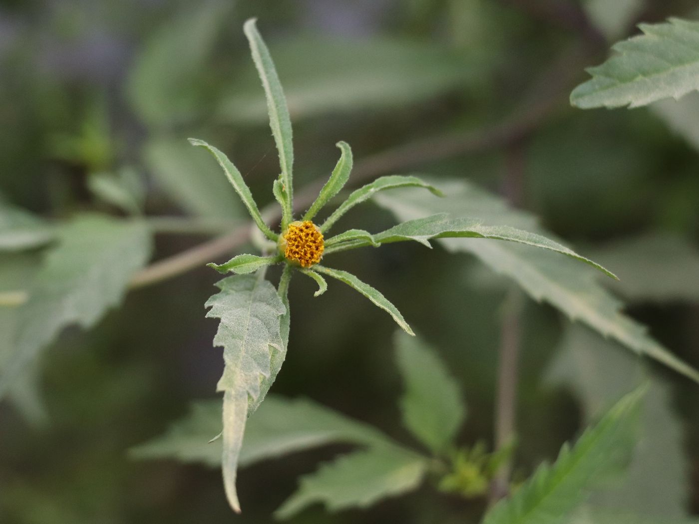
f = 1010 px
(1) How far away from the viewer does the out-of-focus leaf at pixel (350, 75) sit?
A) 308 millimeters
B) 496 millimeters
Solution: A
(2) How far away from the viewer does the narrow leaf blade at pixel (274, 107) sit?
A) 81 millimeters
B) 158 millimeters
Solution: B
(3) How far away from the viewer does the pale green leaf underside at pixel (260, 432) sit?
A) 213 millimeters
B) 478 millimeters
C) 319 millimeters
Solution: A
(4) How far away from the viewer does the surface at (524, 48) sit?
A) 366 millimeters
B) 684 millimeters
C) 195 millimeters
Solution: A
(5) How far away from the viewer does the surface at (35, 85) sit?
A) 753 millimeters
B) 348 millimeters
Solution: B
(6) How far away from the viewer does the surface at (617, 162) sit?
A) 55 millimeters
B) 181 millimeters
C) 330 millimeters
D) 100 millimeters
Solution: C
